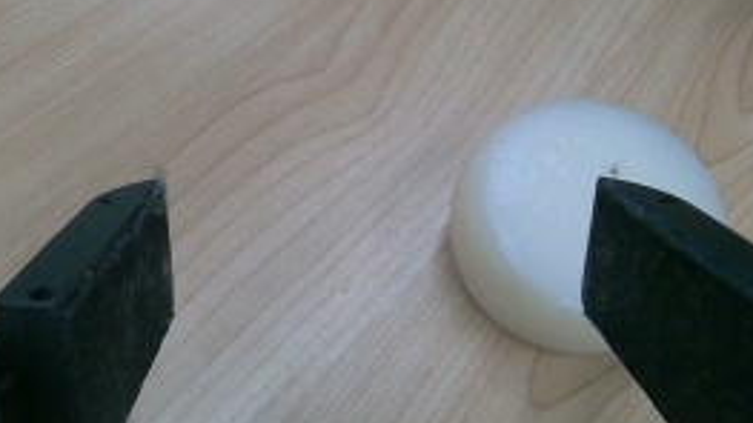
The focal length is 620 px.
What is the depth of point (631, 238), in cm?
8.8
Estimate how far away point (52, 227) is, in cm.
19.4
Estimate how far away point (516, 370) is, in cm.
16.8
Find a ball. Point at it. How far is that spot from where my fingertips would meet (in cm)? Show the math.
Where the fingertips would meet: at (368, 224), depth: about 11.4 cm
Ball: at (551, 207), depth: about 15.1 cm
Ahead = object depth - fingertip depth = 15.1 - 11.4 = 3.7 cm
Right of the fingertips: about 4.8 cm
Down from the fingertips: about -0.2 cm
Distance = sqrt(ahead^2 + right^2 + down^2) = sqrt(3.7^2 + 4.8^2 + (-0.2)^2) = 6.1 cm
